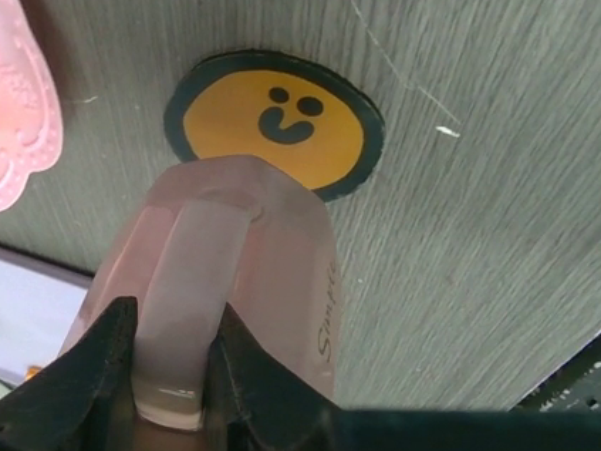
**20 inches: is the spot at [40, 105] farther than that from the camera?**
nope

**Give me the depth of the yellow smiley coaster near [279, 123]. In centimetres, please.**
about 24.2 centimetres

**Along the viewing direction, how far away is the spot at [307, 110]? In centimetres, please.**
about 23.3 centimetres

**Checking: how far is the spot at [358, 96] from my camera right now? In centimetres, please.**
about 22.2 centimetres

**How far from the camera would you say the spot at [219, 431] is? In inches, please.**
about 4.5 inches

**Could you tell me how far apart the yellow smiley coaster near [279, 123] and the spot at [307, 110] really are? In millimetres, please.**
about 14 millimetres

